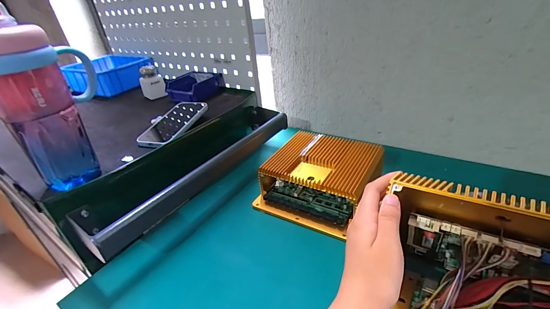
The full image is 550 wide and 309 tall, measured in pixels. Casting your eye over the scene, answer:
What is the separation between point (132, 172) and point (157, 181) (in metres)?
0.060

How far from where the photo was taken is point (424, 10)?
48.7 cm

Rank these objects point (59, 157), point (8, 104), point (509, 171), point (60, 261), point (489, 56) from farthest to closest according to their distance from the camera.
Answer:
point (60, 261) → point (509, 171) → point (489, 56) → point (59, 157) → point (8, 104)

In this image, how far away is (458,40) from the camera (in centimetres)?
47.9

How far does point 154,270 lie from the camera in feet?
1.380

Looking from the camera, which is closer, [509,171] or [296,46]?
[509,171]

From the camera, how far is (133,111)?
1.995 feet

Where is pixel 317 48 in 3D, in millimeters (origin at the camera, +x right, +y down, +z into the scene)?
(95, -237, 629)

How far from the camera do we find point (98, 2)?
2.610 ft

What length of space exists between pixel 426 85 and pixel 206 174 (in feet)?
1.481

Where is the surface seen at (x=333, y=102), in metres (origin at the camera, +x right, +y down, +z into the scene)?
(0.140, -0.125, 0.669)

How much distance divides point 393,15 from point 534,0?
0.642 feet

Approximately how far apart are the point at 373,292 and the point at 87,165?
0.422m

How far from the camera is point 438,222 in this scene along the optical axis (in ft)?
0.967

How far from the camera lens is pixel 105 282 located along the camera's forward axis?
0.409 metres

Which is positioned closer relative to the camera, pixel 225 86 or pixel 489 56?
pixel 489 56

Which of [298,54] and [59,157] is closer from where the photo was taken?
[59,157]

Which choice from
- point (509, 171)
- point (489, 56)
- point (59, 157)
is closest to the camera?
point (59, 157)

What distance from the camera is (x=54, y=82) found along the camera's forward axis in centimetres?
36.8

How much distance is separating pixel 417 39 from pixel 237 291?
0.525m

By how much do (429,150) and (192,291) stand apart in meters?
0.531

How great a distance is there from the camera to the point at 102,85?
2.408 feet

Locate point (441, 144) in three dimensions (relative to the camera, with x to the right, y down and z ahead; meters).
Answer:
(0.343, -0.022, 0.579)
